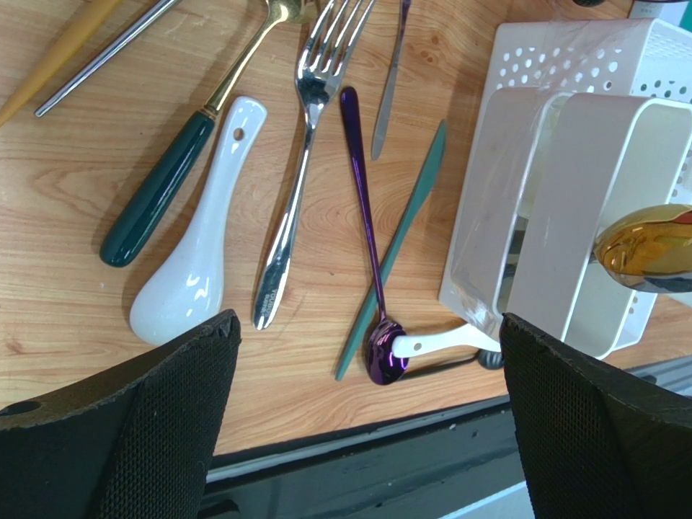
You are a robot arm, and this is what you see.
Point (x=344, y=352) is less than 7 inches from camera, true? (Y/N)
N

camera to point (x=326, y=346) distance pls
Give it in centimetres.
That's 32.2 centimetres.

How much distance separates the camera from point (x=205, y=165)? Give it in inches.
Its depth is about 9.4 inches.

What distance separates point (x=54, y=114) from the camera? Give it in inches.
About 7.9 inches from the camera.

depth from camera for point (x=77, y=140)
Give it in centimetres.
Depth: 20.8 centimetres.

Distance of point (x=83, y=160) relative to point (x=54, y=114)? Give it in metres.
roughly 0.021 metres

